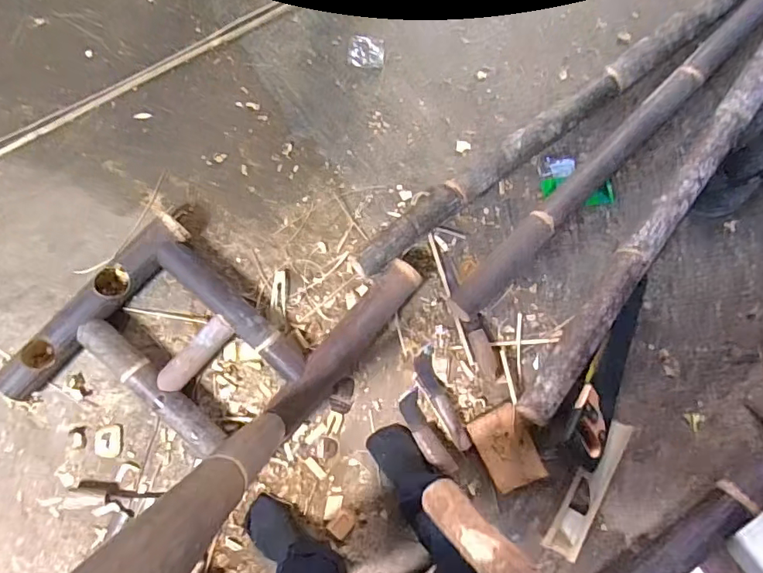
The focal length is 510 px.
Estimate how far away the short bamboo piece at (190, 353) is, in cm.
111.5
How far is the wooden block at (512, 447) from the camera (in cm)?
112.2
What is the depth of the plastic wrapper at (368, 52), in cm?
121.1
